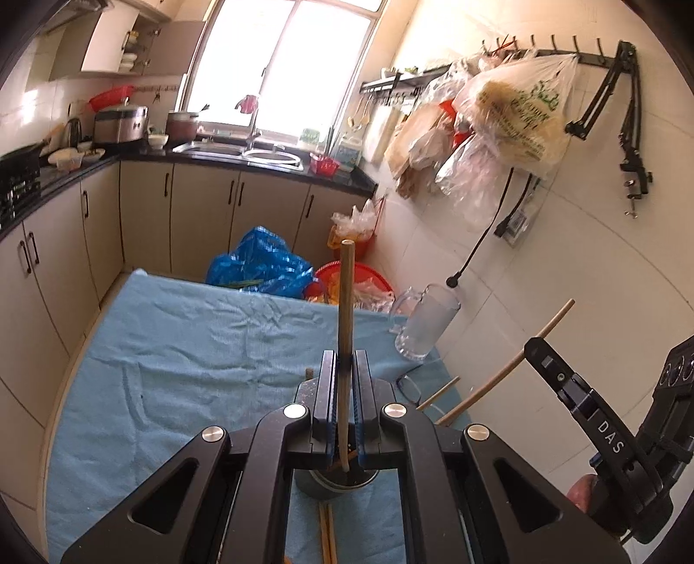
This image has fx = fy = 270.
Out of the blue cloth at <195, 355> and the kitchen cabinets at <195, 208>, the one further from the camera is the kitchen cabinets.
Measured from the camera, the red basin at <367, 273> is 1.00 metres away.
Seen from the camera, the dark cup at <333, 483> lies at a depth of 0.21 metres.
In camera coordinates, the blue bag at <260, 264> has a depth of 0.85 metres.
Seen from the camera, point <165, 217> lies at a depth of 1.17 metres.
